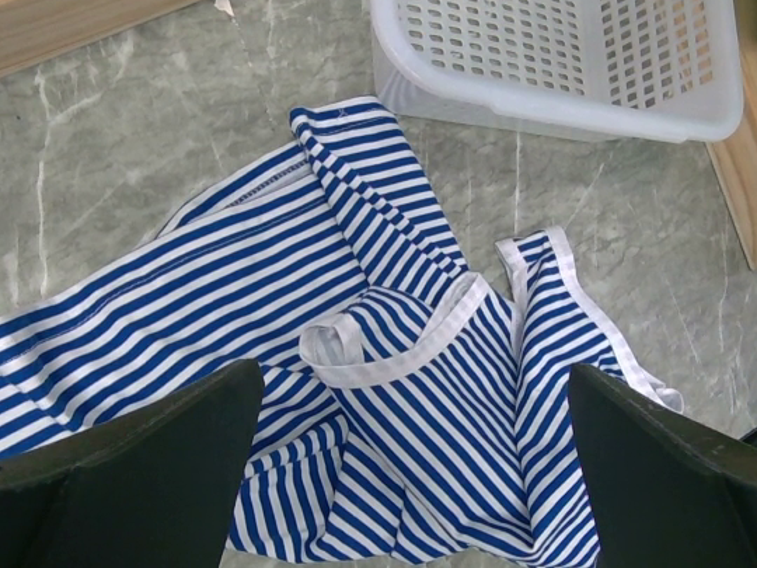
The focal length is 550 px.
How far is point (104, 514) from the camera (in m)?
0.08
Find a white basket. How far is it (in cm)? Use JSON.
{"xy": [569, 52], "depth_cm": 43.7}
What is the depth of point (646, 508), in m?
0.09
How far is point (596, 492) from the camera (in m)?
0.12
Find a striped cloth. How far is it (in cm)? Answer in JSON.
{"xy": [414, 443], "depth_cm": 29.6}
